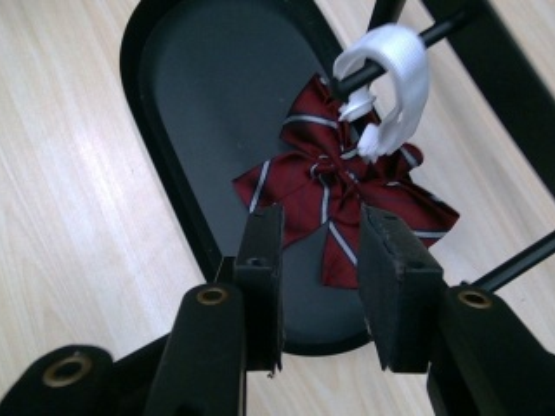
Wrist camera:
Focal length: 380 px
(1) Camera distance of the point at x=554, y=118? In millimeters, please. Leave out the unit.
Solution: 95
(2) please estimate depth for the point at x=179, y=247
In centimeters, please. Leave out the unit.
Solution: 28.8
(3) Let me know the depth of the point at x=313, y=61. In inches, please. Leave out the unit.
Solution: 11.6
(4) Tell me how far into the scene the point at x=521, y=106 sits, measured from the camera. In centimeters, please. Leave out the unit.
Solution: 10.4
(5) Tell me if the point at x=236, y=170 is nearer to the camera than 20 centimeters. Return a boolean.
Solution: False
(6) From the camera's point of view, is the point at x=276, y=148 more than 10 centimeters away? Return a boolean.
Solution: True
